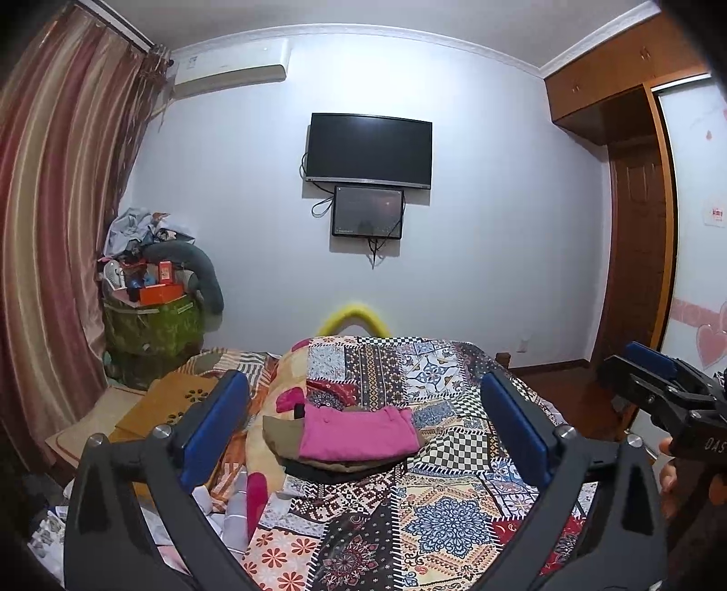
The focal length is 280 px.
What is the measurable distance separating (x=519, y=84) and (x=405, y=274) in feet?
5.774

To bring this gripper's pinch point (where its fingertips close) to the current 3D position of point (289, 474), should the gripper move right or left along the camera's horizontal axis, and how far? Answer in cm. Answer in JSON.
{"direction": "left", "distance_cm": 15.2}

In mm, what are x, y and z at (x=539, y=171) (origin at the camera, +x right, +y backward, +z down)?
(1269, -1598, -890)

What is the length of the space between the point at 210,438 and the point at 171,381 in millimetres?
917

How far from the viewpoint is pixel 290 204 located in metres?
1.551

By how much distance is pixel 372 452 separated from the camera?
19.94 inches

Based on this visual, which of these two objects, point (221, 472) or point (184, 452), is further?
point (221, 472)

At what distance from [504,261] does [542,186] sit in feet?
2.170

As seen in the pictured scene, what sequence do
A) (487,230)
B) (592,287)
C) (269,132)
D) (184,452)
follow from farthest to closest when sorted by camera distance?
(592,287) → (487,230) → (269,132) → (184,452)

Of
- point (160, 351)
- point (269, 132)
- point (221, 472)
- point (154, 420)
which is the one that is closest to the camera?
point (221, 472)

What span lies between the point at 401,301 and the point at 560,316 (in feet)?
4.506

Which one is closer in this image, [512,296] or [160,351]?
[160,351]

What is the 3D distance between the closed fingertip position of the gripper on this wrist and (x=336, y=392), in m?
0.706

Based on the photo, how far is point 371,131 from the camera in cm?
142.2

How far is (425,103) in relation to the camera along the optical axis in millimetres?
1457

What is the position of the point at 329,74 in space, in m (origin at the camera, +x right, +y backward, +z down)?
(-0.225, -1.374, -1.404)

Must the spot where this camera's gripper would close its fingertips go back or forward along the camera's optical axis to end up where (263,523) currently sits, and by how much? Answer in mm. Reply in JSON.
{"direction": "forward", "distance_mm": 207}

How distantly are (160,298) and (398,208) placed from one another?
1.390m

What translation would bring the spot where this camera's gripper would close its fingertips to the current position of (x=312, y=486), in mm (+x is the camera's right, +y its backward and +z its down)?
(-104, -327, 351)

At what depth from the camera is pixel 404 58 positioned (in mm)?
1368

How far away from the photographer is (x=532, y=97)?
4.785 feet

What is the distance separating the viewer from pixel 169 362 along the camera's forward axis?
1246 millimetres

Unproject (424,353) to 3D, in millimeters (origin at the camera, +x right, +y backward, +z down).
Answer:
(210, -954, 211)

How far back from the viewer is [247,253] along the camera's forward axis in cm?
158.5

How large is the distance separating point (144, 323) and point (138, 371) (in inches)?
15.80

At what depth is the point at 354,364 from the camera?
0.886 metres

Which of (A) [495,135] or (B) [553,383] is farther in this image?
(B) [553,383]
